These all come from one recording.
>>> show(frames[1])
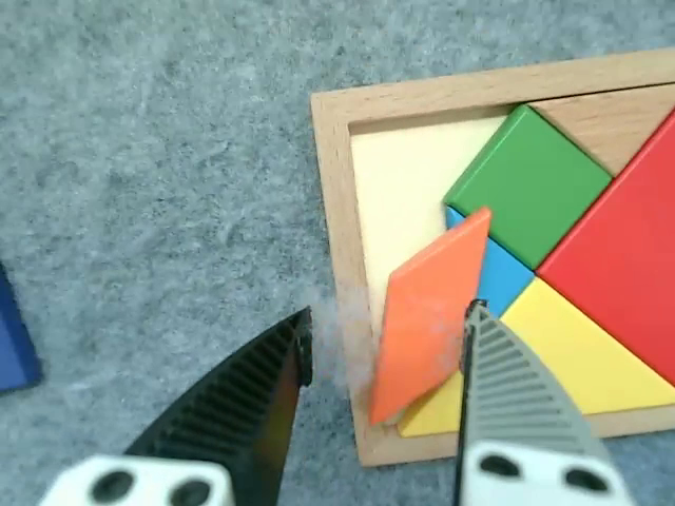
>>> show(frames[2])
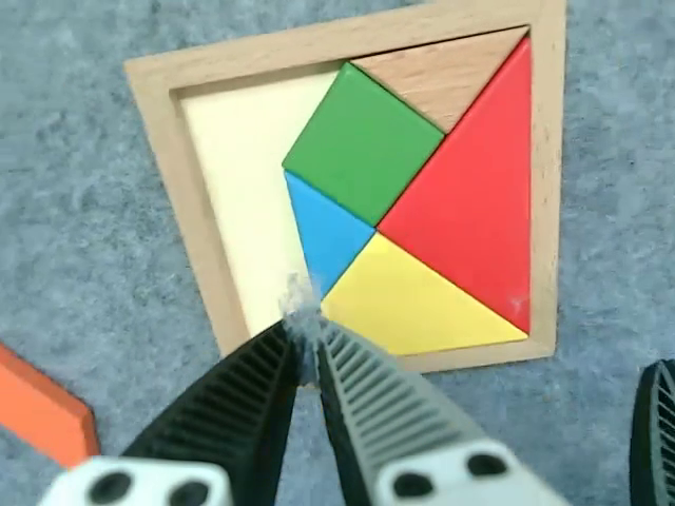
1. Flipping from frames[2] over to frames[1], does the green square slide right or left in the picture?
right
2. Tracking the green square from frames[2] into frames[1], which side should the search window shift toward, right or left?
right
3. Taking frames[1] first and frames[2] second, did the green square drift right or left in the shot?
left
